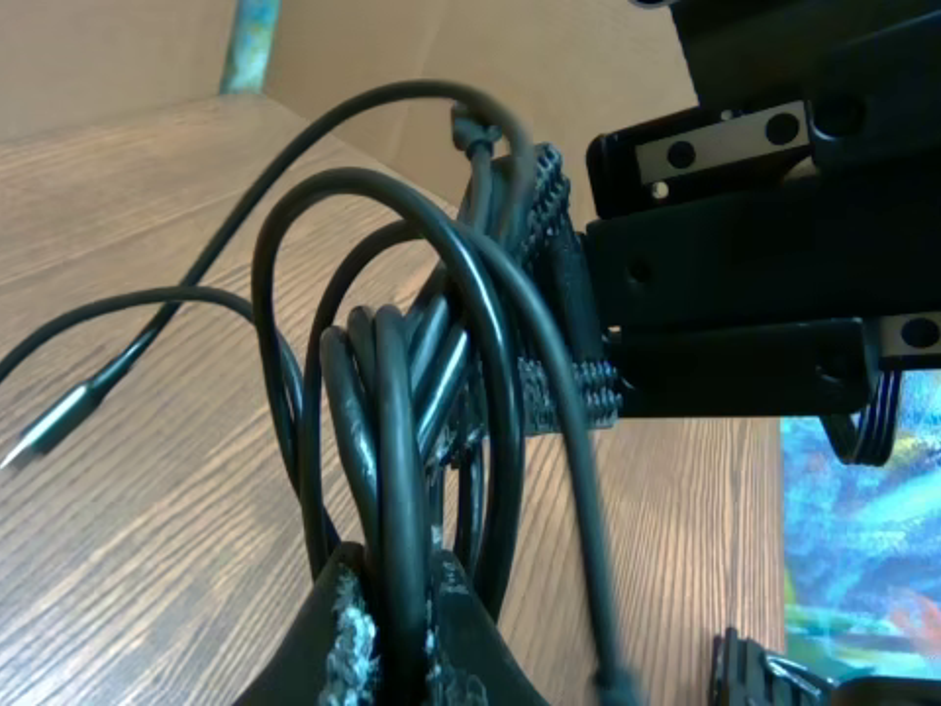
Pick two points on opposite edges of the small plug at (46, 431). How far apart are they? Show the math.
Real size ≈ 7.0 cm
Edges: (7, 466), (95, 390)
Size in the image = sqrt((95 - 7)^2 + (466 - 390)^2) = 116 px
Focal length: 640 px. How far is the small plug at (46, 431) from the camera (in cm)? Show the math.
Distance = focal length * real size / size in the image = 640 * 7.0 / 116 = 38.6 cm
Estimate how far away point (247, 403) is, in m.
0.47
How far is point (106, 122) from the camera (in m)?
0.68
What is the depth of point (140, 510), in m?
0.38
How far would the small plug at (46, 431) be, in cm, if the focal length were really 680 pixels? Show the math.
Distance = focal length * real size / size in the image = 680 * 7.0 / 116 = 41.0 cm
